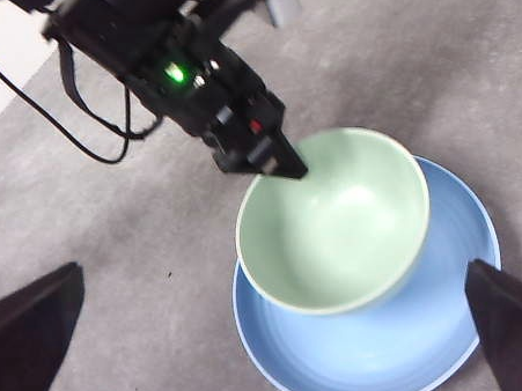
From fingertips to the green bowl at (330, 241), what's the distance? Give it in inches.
about 11.0 inches
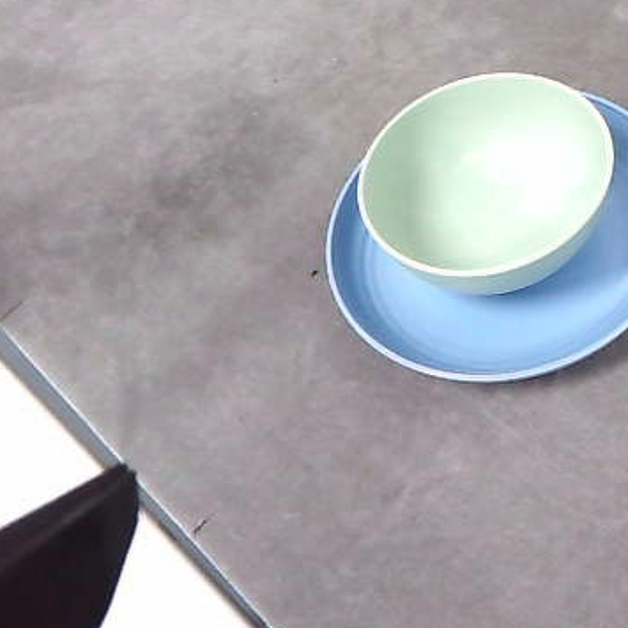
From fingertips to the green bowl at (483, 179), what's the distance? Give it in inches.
about 14.4 inches
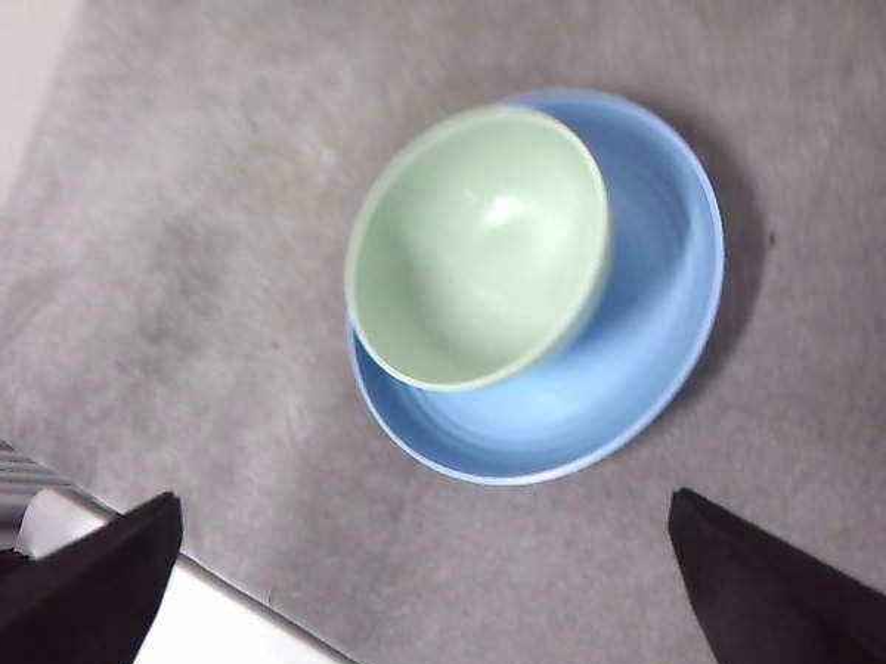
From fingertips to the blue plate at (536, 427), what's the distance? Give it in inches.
about 8.3 inches
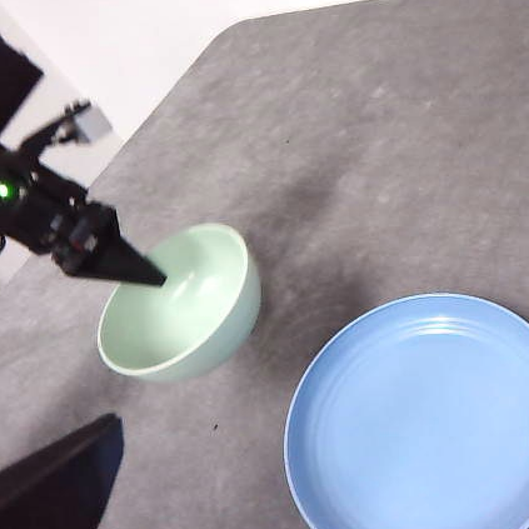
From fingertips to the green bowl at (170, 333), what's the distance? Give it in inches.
about 15.2 inches
